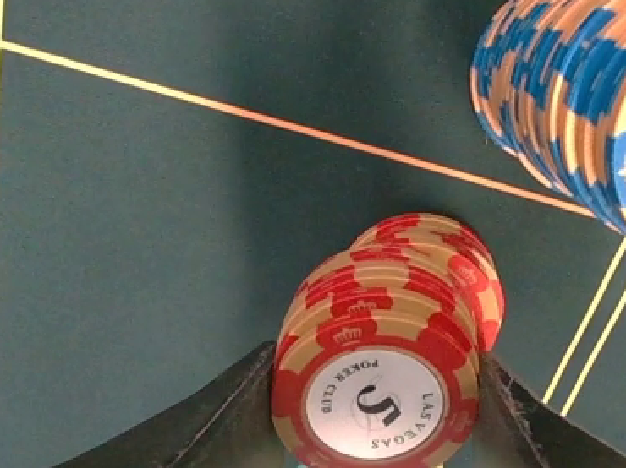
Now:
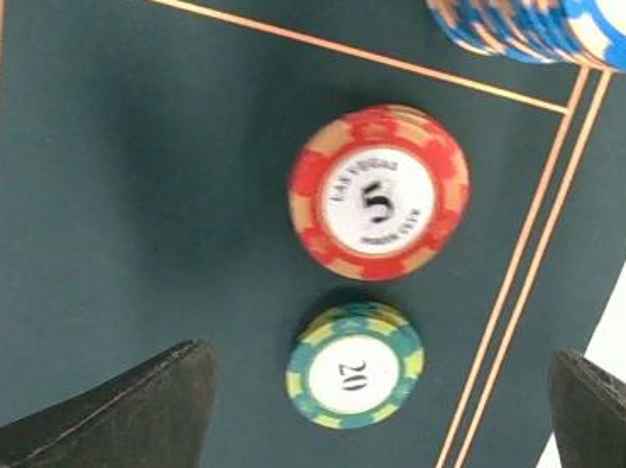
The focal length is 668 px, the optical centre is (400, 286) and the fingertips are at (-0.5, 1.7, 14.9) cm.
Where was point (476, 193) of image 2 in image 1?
[515, 308]
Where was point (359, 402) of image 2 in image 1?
out of view
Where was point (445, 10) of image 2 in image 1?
[491, 117]
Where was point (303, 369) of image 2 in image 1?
out of view
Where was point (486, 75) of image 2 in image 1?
[535, 183]
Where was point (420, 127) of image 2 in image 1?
[430, 290]
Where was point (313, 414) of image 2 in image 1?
out of view
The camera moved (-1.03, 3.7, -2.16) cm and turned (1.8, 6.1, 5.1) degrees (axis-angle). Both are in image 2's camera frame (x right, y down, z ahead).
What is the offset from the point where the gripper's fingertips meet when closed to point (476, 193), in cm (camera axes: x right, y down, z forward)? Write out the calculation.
Match in image 1: (515, 308)
Lens distortion: small
Without the rotation = (515, 308) rotated by (-1.8, -6.1, -5.1) degrees = (445, 322)
Parallax in y = 322 − 193 = 129 px
Pixels from centre = 322 − 286 = 36 px
Depth = (focal length × move down − pixels from centre × move ahead) ÷ parallax = (668 × 3.7 − 36 × (-2.16)) ÷ 129 = (2471.6 − (-77.76)) ÷ 129 = 2549.36 ÷ 129 = 19.8 cm
Right of the camera = (x − centre x) × depth ÷ focal length = (476 − 400) × 19.8 ÷ 668 = 2.3 cm
Down from the camera = (y − centre y) × depth ÷ focal length = (193 − 286) × 19.8 ÷ 668 = -2.8 cm
Offset = (right, down, depth) − fingertips = (2.3, -2.8, 19.8) − (-0.5, 1.7, 14.9) = (2.8, -4.5, 4.9) cm
Between the fingers? no
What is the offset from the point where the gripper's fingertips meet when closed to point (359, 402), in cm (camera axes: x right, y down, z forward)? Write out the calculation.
Match in image 1: out of view, so can't triangulate
Depth by eye ≈ 20.8 cm
Right of the camera = (x − centre x) × depth ÷ focal length = (359 − 400) × 20.8 ÷ 668 = -1.3 cm
Down from the camera = (y − centre y) × depth ÷ focal length = (402 − 286) × 20.8 ÷ 668 = 3.6 cm
Offset = (right, down, depth) − fingertips = (-1.3, 3.6, 20.8) − (-0.5, 1.7, 14.9) = (-0.8, 1.9, 5.9) cm
Between the fingers? no
